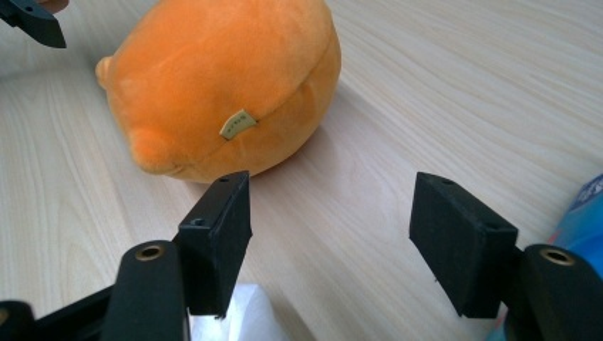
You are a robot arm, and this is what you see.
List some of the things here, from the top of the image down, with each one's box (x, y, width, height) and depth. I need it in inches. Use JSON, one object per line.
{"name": "orange plush toy", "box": [97, 0, 244, 182], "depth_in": 5.7}
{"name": "blue plastic package", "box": [486, 173, 117, 168], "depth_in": 5.1}

